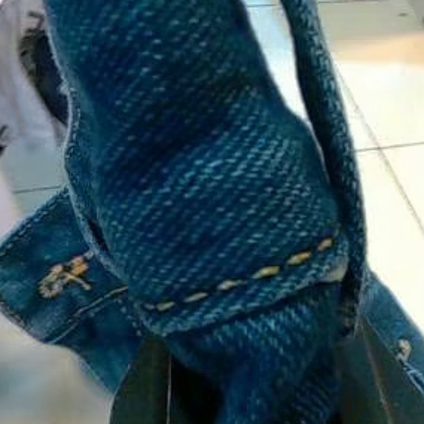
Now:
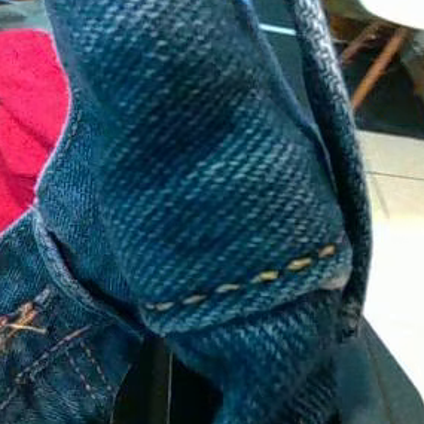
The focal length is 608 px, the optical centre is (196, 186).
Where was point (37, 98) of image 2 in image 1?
out of view
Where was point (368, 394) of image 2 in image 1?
on the gripper
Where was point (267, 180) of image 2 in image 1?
moved
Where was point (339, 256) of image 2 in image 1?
on the gripper
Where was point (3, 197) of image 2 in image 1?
out of view
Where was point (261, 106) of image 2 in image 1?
on the gripper
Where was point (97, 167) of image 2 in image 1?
on the gripper
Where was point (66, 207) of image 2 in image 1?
on the gripper
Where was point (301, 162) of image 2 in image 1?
on the gripper
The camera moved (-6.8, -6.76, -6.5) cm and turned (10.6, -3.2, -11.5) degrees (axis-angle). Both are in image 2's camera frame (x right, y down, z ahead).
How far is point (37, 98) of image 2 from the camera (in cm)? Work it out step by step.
Same point in image 1: out of view, so can't triangulate
Depth ~ 53.8 cm
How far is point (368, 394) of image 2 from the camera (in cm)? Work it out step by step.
Same point in image 1: it moves with the camera, so can't triangulate
Depth ~ 7.1 cm
